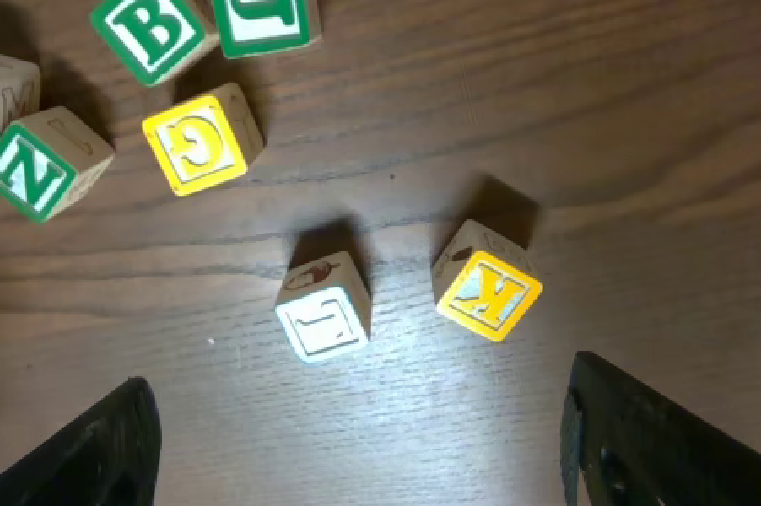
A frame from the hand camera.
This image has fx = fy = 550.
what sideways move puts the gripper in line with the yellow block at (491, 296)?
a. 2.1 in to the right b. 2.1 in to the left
a.
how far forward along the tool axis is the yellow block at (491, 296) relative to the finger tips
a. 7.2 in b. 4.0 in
b.
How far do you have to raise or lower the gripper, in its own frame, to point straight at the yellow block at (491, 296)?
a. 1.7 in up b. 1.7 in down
b.
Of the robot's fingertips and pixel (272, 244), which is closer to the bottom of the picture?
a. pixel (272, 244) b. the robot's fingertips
b.
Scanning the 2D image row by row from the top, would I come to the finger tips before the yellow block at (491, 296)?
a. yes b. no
b.
